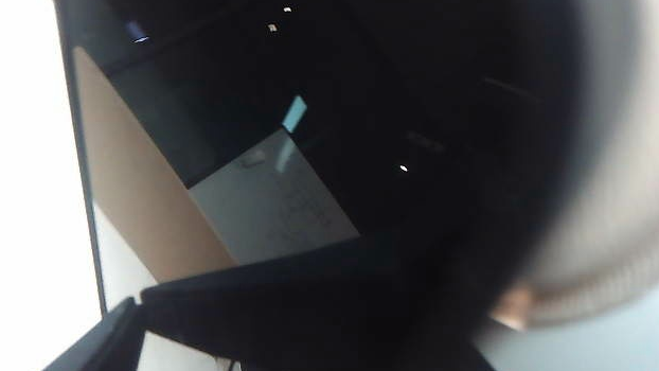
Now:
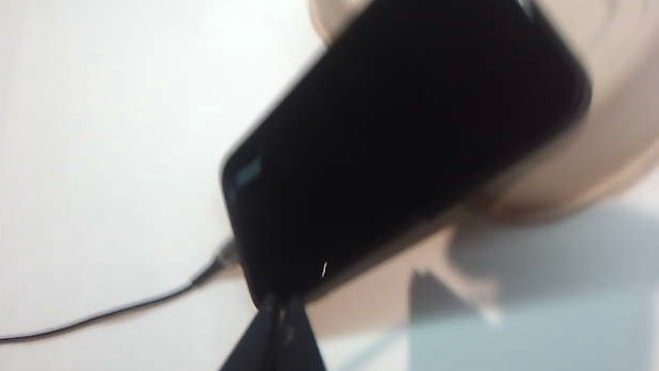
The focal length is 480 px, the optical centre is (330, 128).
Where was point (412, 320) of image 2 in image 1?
out of view
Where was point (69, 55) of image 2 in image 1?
out of view
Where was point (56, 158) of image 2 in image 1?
out of view
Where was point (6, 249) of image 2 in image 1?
out of view
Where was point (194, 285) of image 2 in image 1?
out of view
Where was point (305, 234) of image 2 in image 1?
out of view
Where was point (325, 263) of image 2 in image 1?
out of view
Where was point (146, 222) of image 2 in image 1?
out of view
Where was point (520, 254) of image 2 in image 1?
out of view
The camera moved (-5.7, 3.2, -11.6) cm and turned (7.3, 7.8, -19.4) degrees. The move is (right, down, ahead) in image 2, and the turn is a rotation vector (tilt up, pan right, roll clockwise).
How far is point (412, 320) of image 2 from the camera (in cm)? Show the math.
Same point in image 1: out of view, so can't triangulate
Estimated depth ~ 20.8 cm
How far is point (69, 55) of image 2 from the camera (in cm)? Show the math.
Same point in image 1: out of view, so can't triangulate
Estimated depth ~ 36.4 cm
